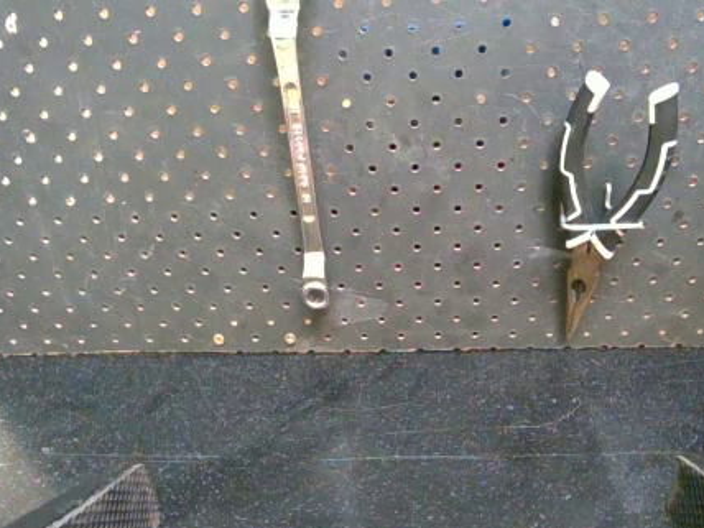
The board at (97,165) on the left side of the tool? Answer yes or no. Yes.
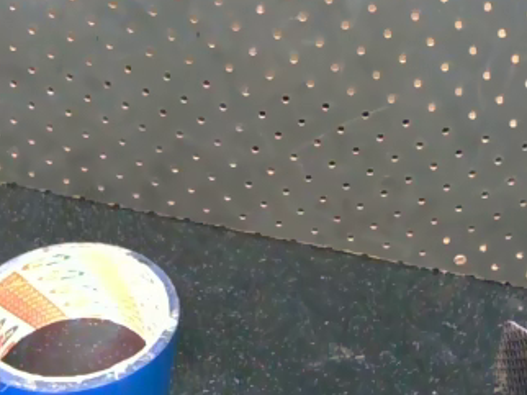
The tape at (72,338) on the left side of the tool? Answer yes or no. Yes.
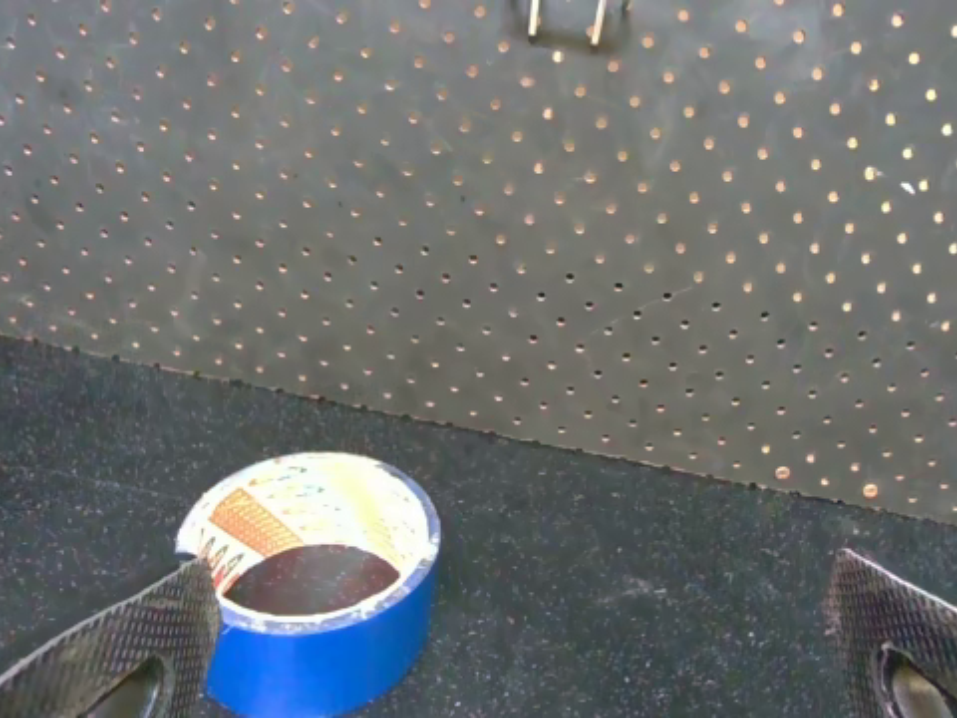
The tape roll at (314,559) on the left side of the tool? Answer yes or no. Yes.
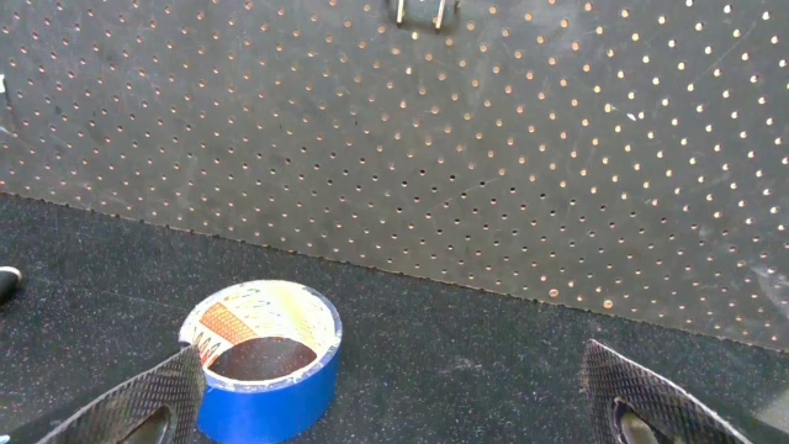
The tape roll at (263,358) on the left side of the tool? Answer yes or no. Yes.
